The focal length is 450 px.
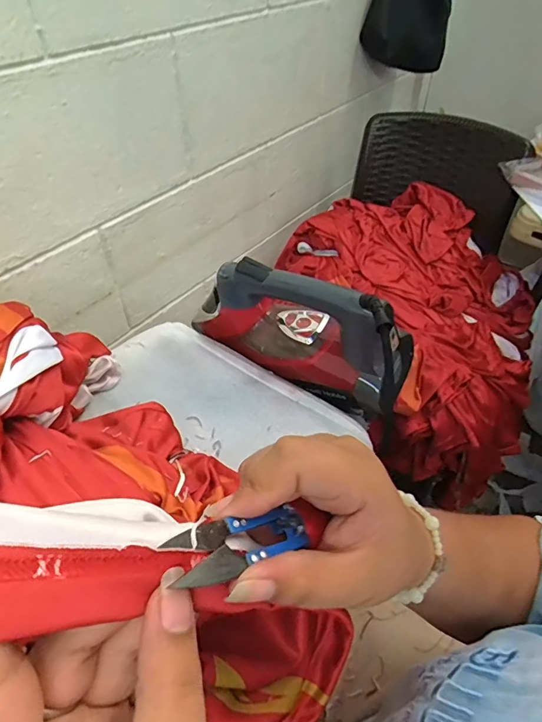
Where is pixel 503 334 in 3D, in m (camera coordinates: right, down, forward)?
(0.469, -0.053, 0.911)

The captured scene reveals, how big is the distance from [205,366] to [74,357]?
0.576 feet

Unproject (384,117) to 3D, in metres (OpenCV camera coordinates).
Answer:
(0.246, -0.525, 0.973)

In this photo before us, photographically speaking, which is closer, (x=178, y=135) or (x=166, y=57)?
(x=166, y=57)

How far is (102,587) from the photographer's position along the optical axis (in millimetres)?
146

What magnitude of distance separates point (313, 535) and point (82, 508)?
0.329 ft

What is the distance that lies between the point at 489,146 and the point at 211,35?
1.845 feet

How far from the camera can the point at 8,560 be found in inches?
5.11

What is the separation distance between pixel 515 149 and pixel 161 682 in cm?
104.4

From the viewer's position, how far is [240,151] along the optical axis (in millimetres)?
832

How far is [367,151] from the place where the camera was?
0.99 meters

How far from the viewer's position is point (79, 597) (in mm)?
141

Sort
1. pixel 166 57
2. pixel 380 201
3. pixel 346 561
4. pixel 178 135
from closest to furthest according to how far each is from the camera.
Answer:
1. pixel 346 561
2. pixel 166 57
3. pixel 178 135
4. pixel 380 201

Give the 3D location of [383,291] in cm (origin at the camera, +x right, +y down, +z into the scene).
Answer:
(21.8, -13.5, 87.1)

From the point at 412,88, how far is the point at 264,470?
1348mm

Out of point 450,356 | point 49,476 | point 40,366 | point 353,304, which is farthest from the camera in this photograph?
point 450,356

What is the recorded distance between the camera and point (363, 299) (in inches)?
17.72

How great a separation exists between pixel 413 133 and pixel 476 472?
0.72 meters

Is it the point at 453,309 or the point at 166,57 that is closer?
the point at 166,57

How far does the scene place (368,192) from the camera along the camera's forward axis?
1047 mm

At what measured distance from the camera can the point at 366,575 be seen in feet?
0.64

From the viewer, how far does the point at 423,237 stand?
93.9cm

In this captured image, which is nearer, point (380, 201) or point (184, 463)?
point (184, 463)
